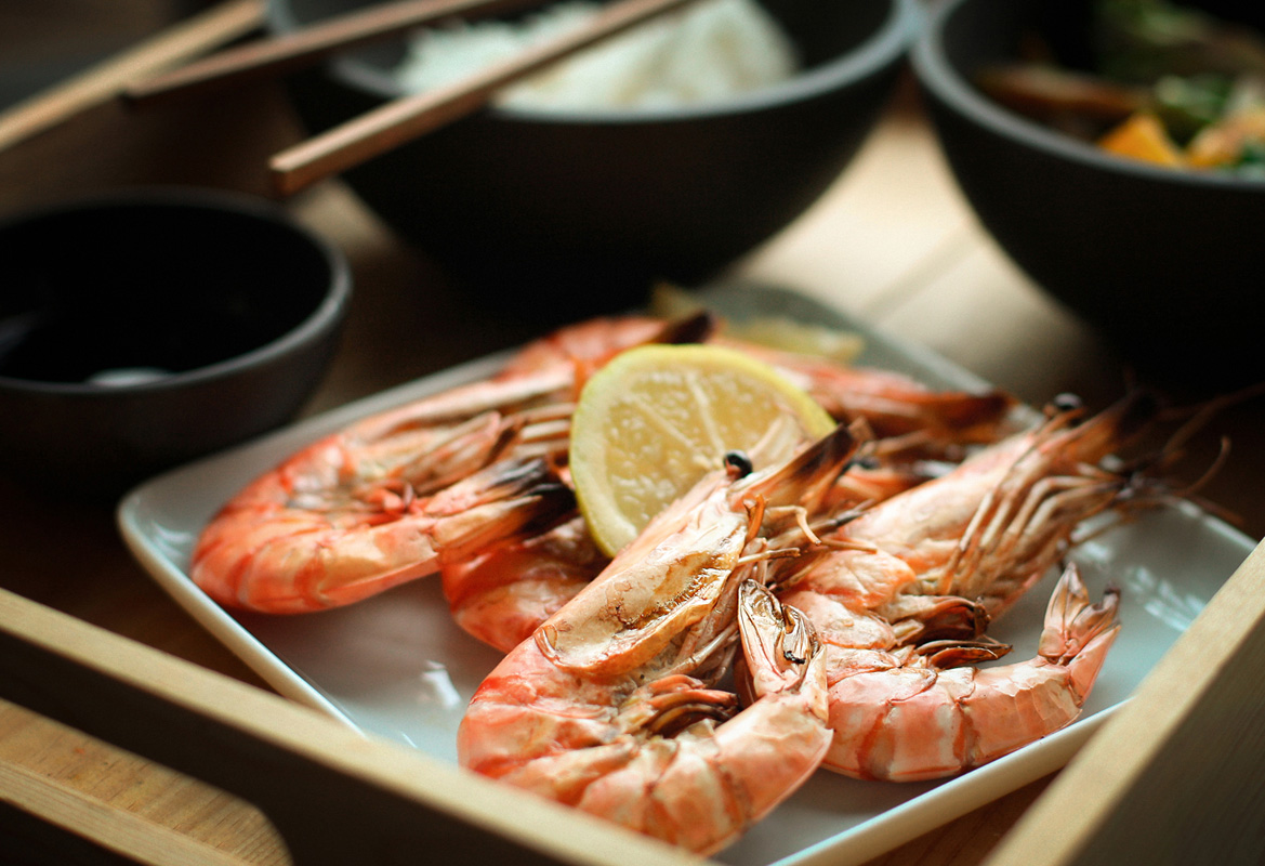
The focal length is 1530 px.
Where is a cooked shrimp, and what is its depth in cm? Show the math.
Position in the image: (406, 480)
Edges: (209, 590), (706, 316)
Span in the image = √((706 − 209)² + (590 − 316)²) = 568 px
Actual span ≈ 11.8 cm
Distance from the camera = focal length × actual span / span in the image = 1530 × 11.8 / 568 = 31.8 cm
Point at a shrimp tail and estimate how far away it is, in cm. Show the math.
Position in the image: (1079, 629)
Edges: (1075, 564), (1080, 700)
Span in the image = √((1080 − 1075)² + (700 − 564)²) = 136 px
Actual span ≈ 2.6 cm
Distance from the camera = focal length × actual span / span in the image = 1530 × 2.6 / 136 = 29.2 cm
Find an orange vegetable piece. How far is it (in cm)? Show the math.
Position in the image: (1143, 141)
Edges: (1108, 132), (1184, 158)
Span in the image = √((1184 − 1108)² + (158 − 132)²) = 80 px
Actual span ≈ 2.1 cm
Distance from the camera = focal length × actual span / span in the image = 1530 × 2.1 / 80 = 40.2 cm
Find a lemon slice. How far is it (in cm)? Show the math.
Position in the image: (676, 431)
Edges: (570, 474), (793, 385)
Span in the image = √((793 − 570)² + (474 − 385)²) = 240 px
Actual span ≈ 5.0 cm
Distance from the camera = focal length × actual span / span in the image = 1530 × 5.0 / 240 = 31.9 cm
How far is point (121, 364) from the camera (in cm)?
36.4
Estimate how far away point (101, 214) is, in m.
0.368
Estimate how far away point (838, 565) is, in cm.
30.0
